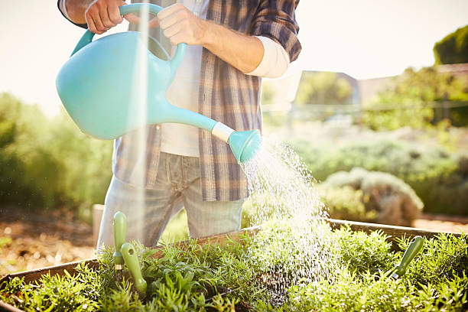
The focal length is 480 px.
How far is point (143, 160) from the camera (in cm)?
144.9
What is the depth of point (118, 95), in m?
1.188
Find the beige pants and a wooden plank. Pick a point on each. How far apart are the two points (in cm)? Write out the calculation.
Beige pants: pixel (167, 205), depth ~ 152.2 cm
Wooden plank: pixel (388, 229), depth ~ 153.2 cm
Difference in the image plane ~ 70.5 cm
Depth difference = 153.2 - 152.2 = 1.0 cm
Total distance = sqrt(difference in the image plane**2 + depth difference**2) = sqrt(70.5**2 + 1.0**2) = 70.5 cm
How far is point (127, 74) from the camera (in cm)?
119.0
